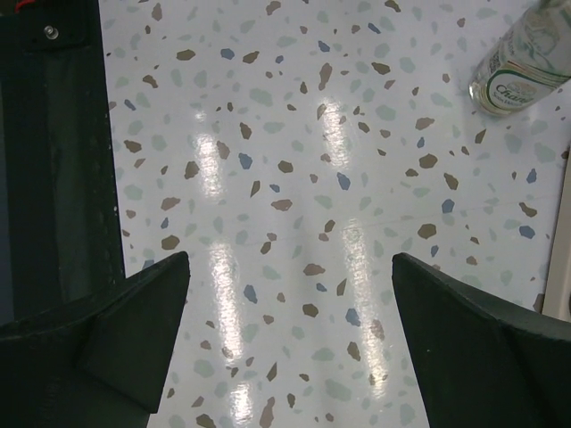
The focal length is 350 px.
Operator: how far away is the surface at (547, 115) from the camera in this shot
Report lengths in cm.
Robot: 35.9 centimeters
Operator: Give me the range from the camera to the surface at (551, 241). Report lengths in cm.
Robot: 34.4 centimeters
Operator: At what distance from the camera does the surface at (516, 102) appear in cm?
Robot: 31.5 centimeters
Operator: Judging from the image, how far is the surface at (8, 152) from the surface at (12, 225) in cm?
Robot: 7.8 centimeters
